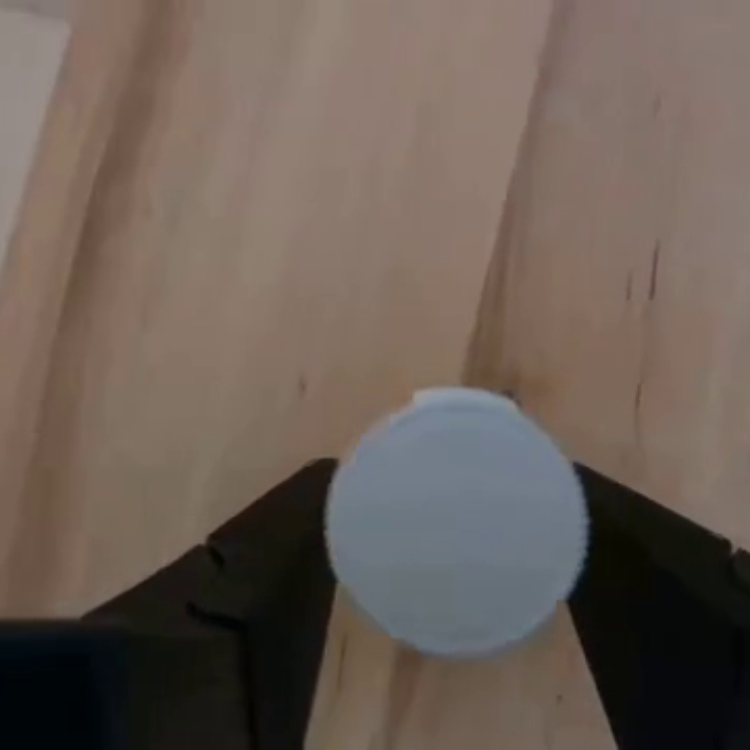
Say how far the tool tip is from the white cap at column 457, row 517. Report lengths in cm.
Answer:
Distance is 4.3 cm.
